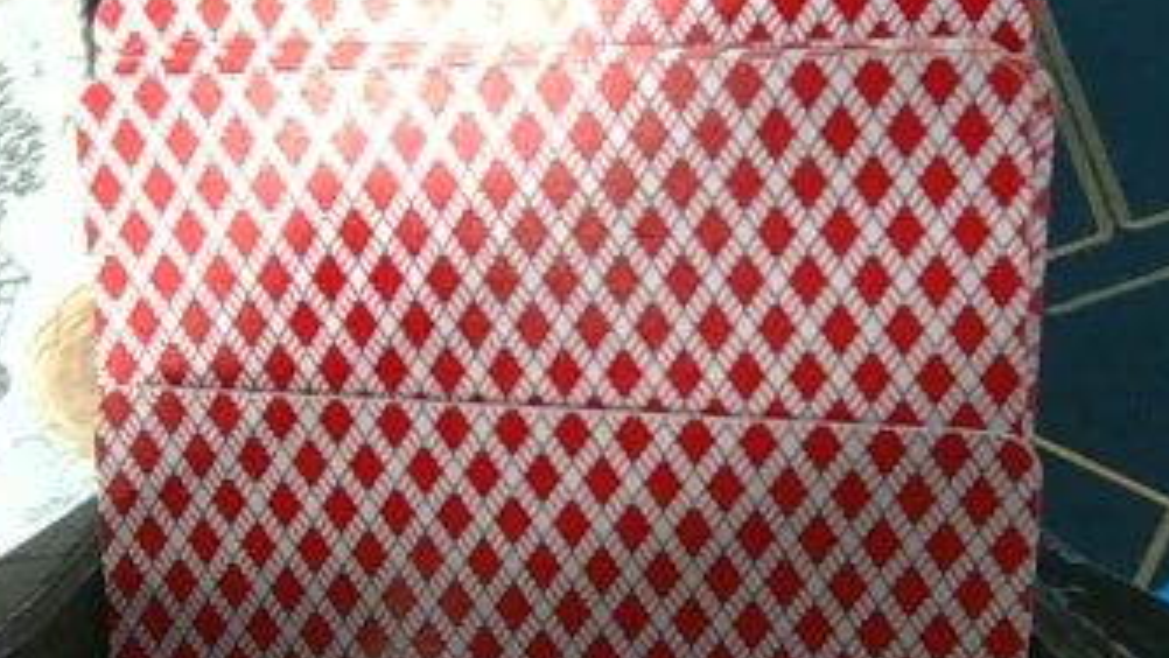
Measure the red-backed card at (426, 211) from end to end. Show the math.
Real span ≈ 6.2 cm
Edges: (88, 194), (1039, 242)
Apparent span = √((1039 − 88)² + (242 − 194)²) = 952 px
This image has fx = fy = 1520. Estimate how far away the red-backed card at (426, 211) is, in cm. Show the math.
Distance from the camera = focal length × real span / apparent span = 1520 × 6.2 / 952 = 9.9 cm
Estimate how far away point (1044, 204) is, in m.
0.094
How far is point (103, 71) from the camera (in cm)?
10.2
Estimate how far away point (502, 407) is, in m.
0.099
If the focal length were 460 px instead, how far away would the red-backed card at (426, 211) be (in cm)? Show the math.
Distance from the camera = focal length × real span / apparent span = 460 × 6.2 / 952 = 3.0 cm
